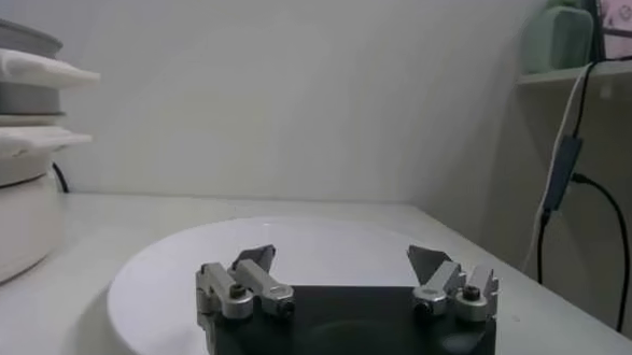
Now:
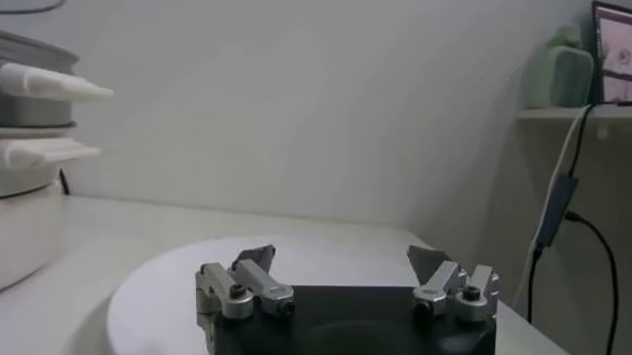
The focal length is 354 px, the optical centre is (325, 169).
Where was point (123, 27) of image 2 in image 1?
[107, 15]
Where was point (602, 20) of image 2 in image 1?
out of view
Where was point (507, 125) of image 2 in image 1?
[507, 92]
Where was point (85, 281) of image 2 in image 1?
[88, 270]
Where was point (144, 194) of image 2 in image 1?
[144, 185]
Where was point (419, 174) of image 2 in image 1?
[420, 148]
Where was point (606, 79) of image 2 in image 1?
[607, 36]
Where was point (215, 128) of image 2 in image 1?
[210, 114]
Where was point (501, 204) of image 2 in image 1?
[505, 173]
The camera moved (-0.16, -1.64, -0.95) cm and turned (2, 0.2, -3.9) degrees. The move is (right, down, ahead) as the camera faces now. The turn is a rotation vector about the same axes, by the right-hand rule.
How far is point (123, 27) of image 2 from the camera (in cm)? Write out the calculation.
Same point in image 1: (107, 15)
Lens distortion: small
Without the rotation = (107, 15) rotated by (-2, -0.2, 3.9) degrees = (119, 15)
Parallax in y = 15 - 27 = -12 px
Pixels from centre = 15 - 169 = -154 px
Depth = (focal length × move down - pixels from centre × move ahead) / parallax = (354 × (-1.64) - (-154) × (-0.95)) / (-12) = (-580.56 - 146.3) / (-12) = -726.86 / (-12) = 60.6 cm
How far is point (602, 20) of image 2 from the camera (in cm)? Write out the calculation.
Same point in image 1: out of view, so can't triangulate
Estimated depth ≈ 77.0 cm
